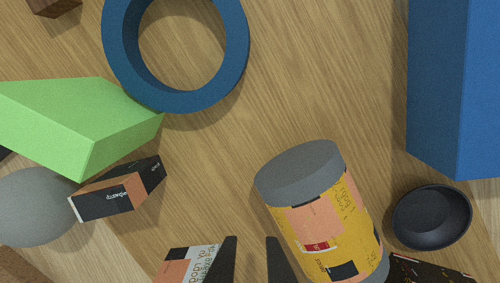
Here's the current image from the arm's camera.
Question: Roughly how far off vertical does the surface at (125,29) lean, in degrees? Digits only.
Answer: 0

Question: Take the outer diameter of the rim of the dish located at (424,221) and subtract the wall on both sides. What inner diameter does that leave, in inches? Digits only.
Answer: 2.4

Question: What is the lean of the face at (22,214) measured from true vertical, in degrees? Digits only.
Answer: 54

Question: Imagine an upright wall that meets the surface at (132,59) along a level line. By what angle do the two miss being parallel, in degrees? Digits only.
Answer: 0

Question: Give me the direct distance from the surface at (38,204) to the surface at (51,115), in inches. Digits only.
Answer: 4.1

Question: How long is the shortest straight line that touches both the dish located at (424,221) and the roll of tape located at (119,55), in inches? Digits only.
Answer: 6.6

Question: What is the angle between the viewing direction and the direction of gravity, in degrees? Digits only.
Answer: 17

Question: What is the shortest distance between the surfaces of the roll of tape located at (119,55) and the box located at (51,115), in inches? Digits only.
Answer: 0.2

